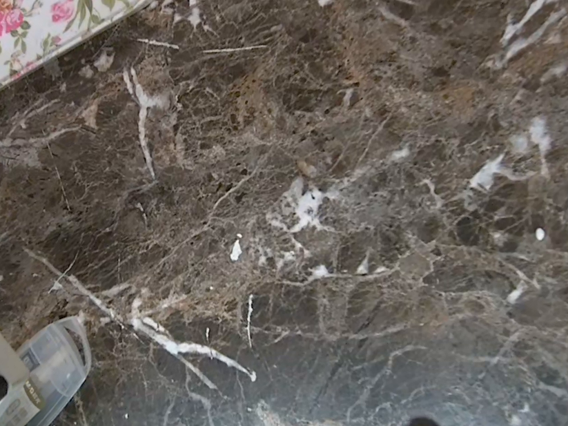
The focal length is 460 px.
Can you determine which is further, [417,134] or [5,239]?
[5,239]

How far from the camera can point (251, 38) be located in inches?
10.93

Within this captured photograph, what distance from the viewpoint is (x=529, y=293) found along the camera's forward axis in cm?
26.1

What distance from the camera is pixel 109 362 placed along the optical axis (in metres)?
0.284

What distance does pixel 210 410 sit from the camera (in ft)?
0.907

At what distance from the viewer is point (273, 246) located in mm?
274

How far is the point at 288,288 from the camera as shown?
10.74 inches

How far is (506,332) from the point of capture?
0.262 metres

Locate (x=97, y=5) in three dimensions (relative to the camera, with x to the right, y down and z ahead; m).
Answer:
(-0.125, -0.130, 0.286)

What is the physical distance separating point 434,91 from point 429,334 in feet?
0.387

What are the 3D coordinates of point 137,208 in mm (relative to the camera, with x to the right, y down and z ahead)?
(-94, -3, 283)

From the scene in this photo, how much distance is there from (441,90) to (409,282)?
3.76 inches

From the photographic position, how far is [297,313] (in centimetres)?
27.2

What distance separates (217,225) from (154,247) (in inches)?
1.66

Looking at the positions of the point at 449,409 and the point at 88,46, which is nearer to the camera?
the point at 449,409

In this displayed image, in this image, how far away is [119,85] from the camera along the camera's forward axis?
11.30 inches

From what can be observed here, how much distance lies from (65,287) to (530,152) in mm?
275

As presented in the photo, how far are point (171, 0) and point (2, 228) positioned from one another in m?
0.187

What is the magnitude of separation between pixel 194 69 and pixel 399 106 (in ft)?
0.393

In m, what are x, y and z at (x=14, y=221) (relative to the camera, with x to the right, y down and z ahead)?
(-0.187, 0.006, 0.293)
